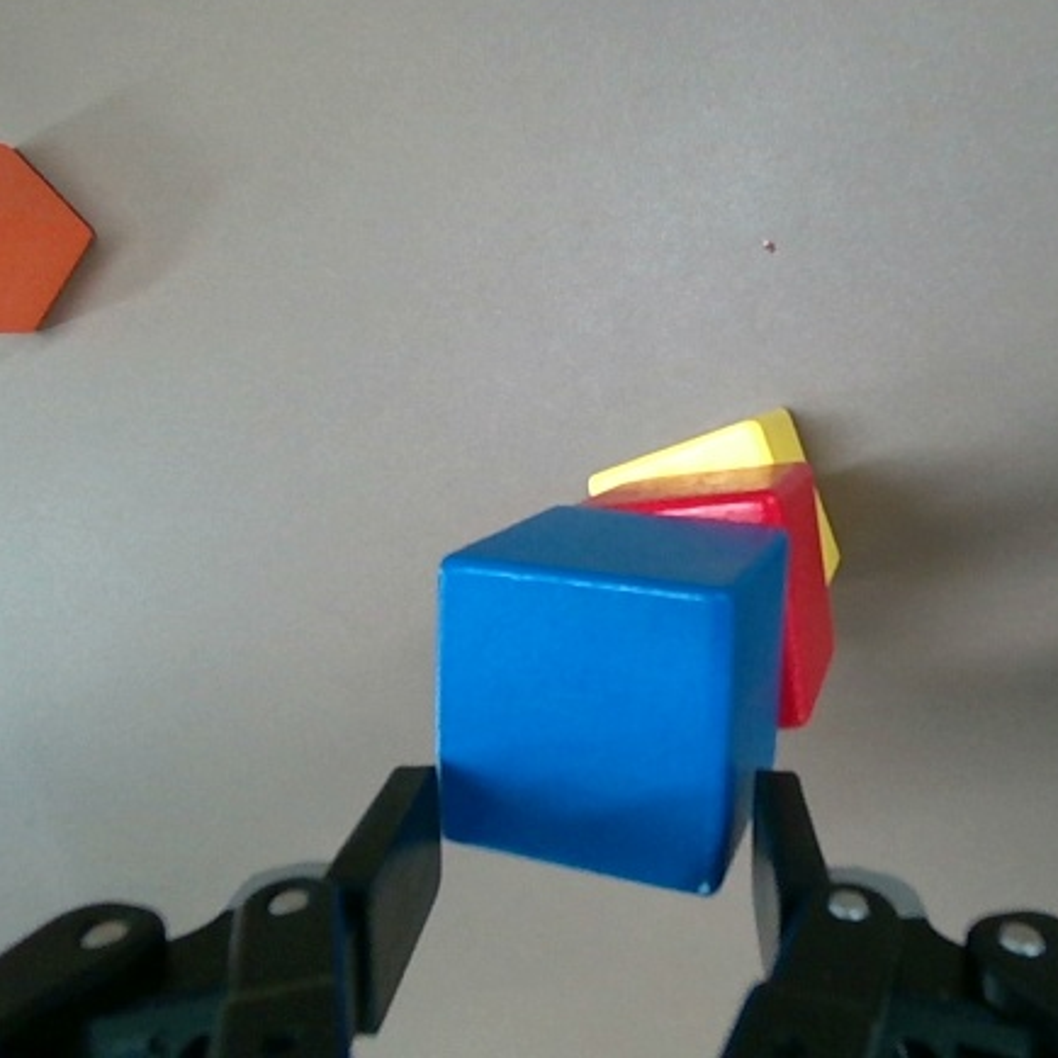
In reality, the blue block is 6.0 cm wide.
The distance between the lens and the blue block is 15.1 cm.
